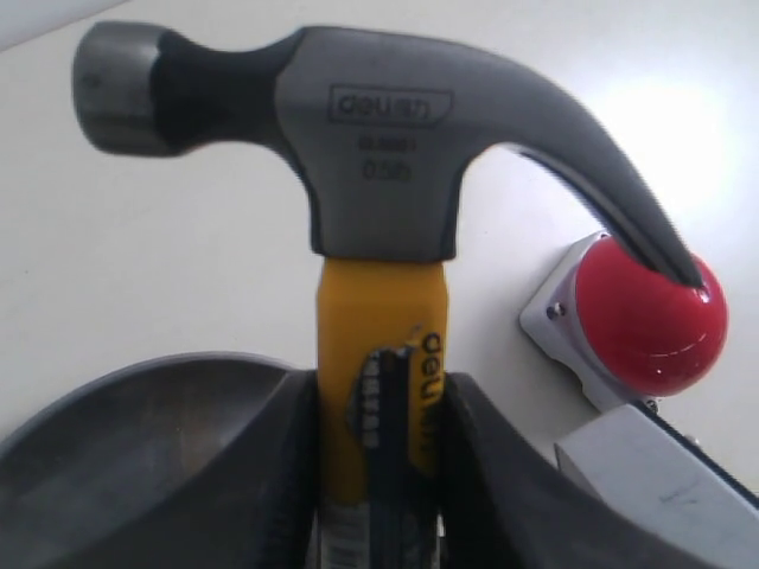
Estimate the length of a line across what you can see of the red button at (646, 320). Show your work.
Actual size ≈ 8.1 cm
Edges: (577, 304), (725, 338)
Size in pixels = sqrt((725 - 577)^2 + (338 - 304)^2) = 152 px
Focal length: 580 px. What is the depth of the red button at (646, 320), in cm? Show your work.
Distance from the camera = focal length * actual size / size in pixels = 580 * 8.1 / 152 = 30.9 cm
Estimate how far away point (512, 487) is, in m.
0.076
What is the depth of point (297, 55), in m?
0.093
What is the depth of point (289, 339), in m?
0.287
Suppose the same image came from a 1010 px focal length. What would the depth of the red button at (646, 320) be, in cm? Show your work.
Distance from the camera = focal length * actual size / size in pixels = 1010 * 8.1 / 152 = 53.8 cm
